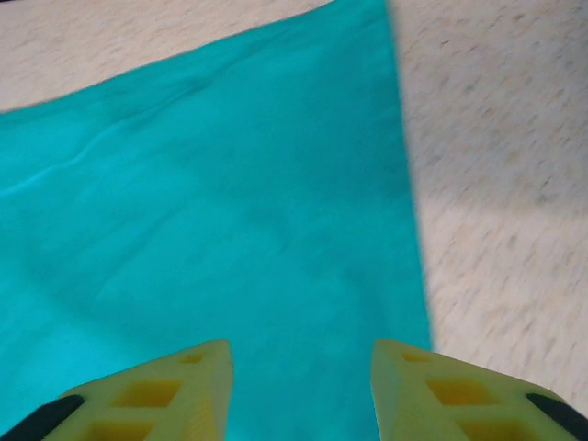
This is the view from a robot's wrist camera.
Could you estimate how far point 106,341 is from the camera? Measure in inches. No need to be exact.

9 inches

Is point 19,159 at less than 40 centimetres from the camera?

Yes

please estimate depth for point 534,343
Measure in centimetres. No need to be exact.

17 centimetres

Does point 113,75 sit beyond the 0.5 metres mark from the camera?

No

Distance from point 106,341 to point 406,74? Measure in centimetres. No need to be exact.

25 centimetres

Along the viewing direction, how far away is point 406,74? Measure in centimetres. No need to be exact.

22 centimetres

